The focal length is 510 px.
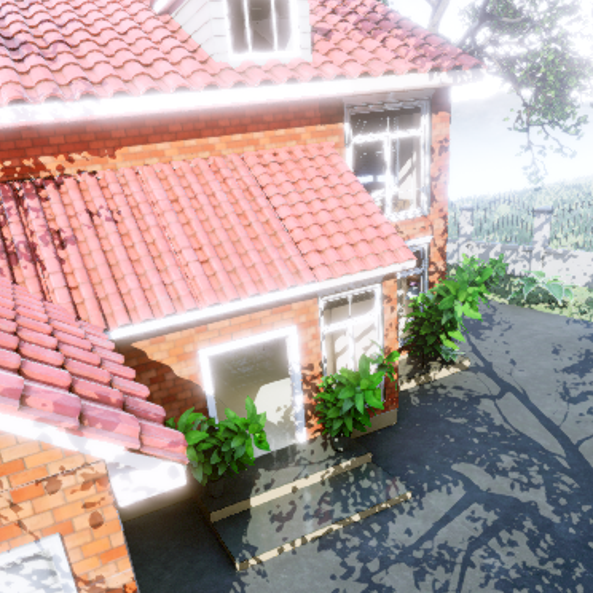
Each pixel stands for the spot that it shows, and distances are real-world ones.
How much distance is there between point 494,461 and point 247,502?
4.30 meters

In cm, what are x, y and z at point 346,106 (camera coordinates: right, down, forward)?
(91, -364, 1085)

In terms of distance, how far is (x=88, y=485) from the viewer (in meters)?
3.38

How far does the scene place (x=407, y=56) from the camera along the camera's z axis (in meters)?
11.3

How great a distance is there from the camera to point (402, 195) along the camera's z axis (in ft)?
45.2

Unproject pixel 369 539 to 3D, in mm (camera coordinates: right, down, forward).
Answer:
(1037, 3504, 7060)

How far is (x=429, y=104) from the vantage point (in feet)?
39.0

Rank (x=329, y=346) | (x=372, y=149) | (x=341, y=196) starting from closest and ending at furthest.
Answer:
1. (x=341, y=196)
2. (x=329, y=346)
3. (x=372, y=149)

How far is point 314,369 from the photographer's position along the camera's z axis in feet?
29.6

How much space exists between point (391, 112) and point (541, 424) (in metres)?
6.93

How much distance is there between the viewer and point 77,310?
6.90 m

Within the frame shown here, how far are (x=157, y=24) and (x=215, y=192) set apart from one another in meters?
3.73

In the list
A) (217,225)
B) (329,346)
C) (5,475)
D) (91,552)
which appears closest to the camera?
(5,475)

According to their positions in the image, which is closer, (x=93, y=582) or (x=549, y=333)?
(x=93, y=582)

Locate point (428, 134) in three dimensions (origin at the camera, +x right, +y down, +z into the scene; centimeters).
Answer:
(274, -336, 1198)

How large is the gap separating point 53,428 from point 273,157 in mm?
7974

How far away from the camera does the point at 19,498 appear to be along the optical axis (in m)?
3.15

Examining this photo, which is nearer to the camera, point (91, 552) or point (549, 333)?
point (91, 552)

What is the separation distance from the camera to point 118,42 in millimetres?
9357

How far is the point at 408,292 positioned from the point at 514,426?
439 centimetres

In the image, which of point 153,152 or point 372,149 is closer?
point 153,152

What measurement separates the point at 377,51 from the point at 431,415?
289 inches

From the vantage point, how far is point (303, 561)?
263 inches
